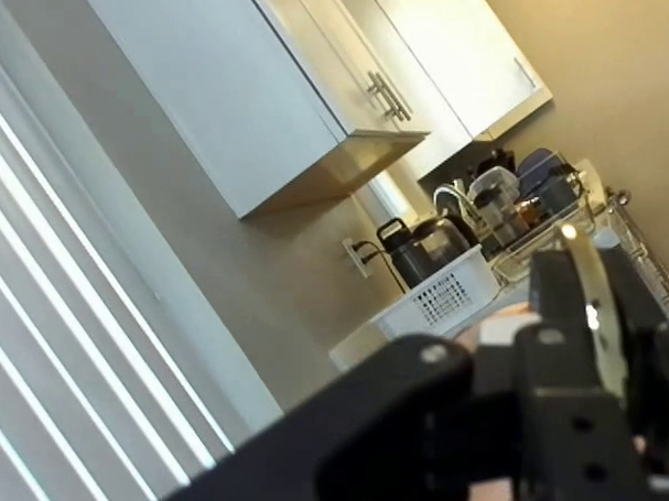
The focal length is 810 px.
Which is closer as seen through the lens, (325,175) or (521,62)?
(325,175)

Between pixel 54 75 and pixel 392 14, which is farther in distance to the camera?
pixel 392 14

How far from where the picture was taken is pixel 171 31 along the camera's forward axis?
6.195 ft

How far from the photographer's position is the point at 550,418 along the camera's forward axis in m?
0.096

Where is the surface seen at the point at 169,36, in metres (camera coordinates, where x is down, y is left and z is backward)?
(-0.487, 0.369, -1.891)

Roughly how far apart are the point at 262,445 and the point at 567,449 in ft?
0.123

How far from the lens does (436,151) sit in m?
3.989

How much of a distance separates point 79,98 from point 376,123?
72.2cm

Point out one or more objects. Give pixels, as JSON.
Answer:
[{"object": "blurred strip", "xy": [600, 318]}]

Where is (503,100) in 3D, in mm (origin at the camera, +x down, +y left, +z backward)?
(-753, -846, -3965)

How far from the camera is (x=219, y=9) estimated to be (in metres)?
1.848

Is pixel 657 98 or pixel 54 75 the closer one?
pixel 54 75

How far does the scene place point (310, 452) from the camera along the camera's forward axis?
10.1 cm

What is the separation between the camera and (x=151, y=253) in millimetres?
1554

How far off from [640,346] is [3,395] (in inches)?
42.11

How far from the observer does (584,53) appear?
13.468 ft

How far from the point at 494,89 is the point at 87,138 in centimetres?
278.1

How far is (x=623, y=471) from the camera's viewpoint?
0.086 metres
